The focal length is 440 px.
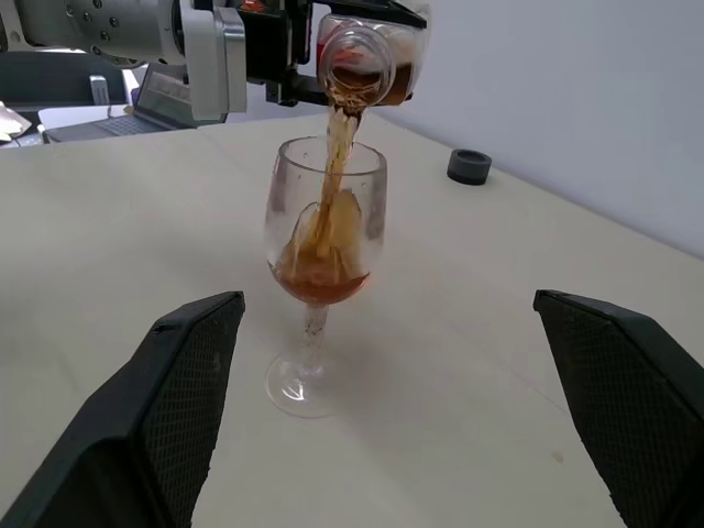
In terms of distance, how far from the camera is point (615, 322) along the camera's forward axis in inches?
2.99

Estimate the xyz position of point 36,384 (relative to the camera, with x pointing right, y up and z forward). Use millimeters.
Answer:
(-208, -81, 289)

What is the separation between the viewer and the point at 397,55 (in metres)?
0.223

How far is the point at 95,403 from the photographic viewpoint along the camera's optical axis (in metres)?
0.062

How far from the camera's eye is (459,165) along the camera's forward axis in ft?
2.161

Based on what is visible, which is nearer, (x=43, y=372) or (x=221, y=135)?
(x=43, y=372)

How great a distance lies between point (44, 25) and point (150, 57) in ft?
0.207

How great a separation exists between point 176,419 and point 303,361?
10.54 inches

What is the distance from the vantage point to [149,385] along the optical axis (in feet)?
0.208

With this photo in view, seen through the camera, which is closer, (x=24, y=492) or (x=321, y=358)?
(x=24, y=492)

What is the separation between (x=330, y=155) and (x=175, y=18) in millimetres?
113

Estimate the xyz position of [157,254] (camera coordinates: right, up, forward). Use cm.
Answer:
(-18.3, 0.8, 42.0)

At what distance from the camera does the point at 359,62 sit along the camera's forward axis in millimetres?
223

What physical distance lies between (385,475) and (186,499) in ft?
0.714

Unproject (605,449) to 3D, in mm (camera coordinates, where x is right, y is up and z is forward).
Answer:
(46, -33, 77)

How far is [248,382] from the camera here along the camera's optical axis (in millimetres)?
308

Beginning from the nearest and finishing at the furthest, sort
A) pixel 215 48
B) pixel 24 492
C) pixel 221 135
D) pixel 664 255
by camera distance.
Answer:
pixel 24 492 < pixel 215 48 < pixel 664 255 < pixel 221 135

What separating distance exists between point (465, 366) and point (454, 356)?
0.040 feet

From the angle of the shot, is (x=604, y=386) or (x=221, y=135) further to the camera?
(x=221, y=135)

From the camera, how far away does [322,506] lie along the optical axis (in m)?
0.242

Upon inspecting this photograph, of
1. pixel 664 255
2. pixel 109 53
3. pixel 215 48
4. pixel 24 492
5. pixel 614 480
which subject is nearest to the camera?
pixel 24 492

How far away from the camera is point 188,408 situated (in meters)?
0.071

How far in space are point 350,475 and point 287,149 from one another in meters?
0.191
